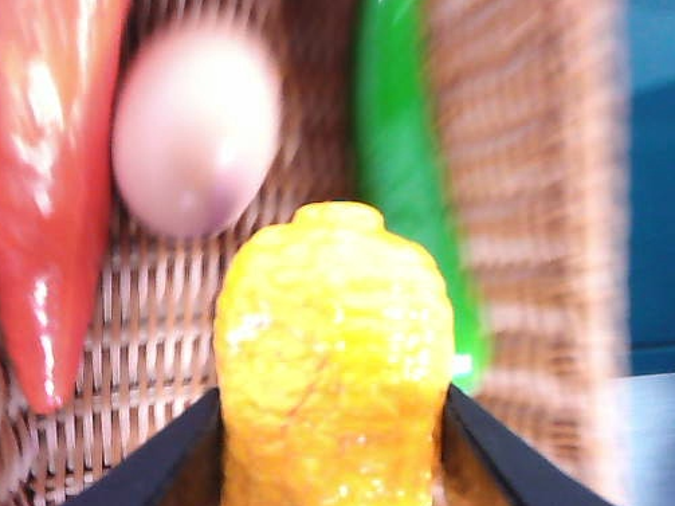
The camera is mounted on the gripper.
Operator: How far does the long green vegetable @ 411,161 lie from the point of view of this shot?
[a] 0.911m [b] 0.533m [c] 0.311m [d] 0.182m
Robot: d
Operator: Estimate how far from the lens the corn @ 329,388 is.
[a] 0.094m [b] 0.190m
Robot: a
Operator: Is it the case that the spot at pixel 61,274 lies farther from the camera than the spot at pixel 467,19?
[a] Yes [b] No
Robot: b
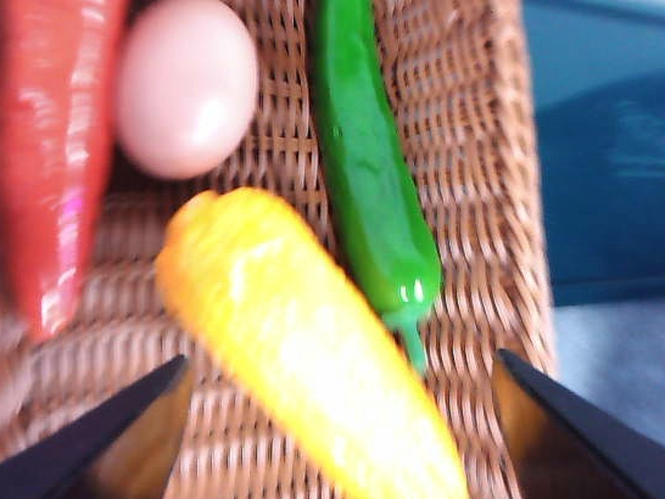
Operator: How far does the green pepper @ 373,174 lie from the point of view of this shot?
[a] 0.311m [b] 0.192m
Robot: b
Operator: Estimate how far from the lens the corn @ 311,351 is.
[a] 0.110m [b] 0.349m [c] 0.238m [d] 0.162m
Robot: d
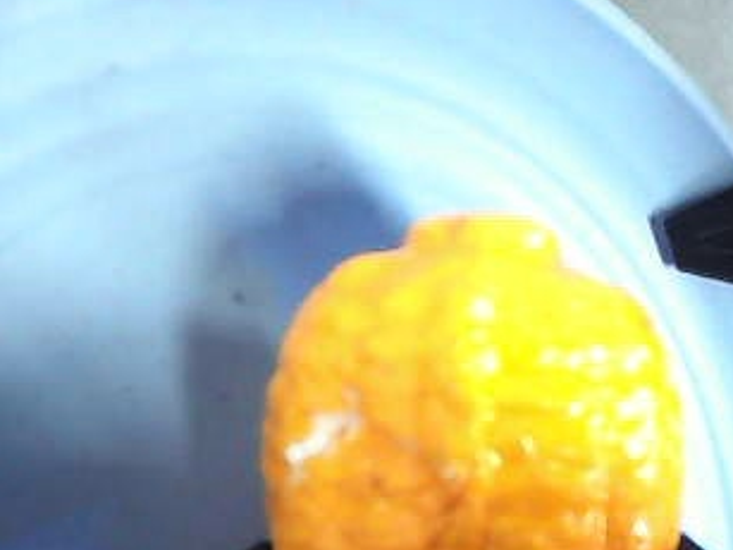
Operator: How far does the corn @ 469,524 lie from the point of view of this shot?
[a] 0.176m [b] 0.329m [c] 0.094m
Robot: c
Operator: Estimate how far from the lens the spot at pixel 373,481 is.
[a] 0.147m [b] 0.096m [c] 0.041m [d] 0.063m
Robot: b
